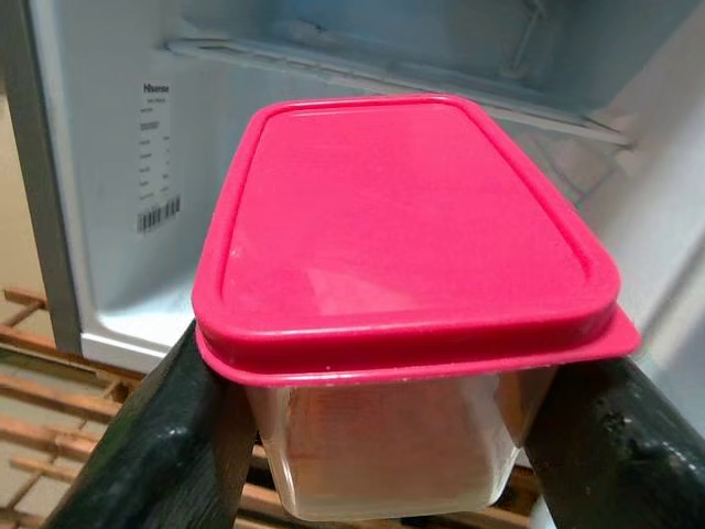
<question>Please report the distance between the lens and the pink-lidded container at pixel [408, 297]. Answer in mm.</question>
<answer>62 mm or so.</answer>
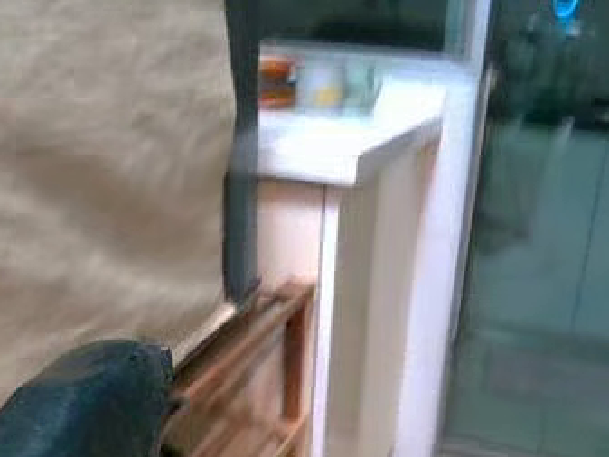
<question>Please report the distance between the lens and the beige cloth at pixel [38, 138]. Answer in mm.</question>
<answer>416 mm or so.</answer>
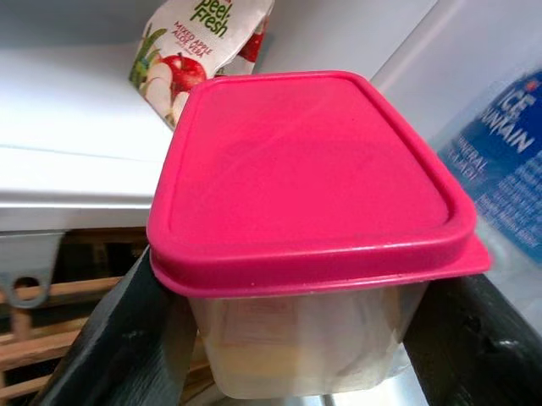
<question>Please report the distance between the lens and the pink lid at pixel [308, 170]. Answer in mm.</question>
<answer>75 mm or so.</answer>
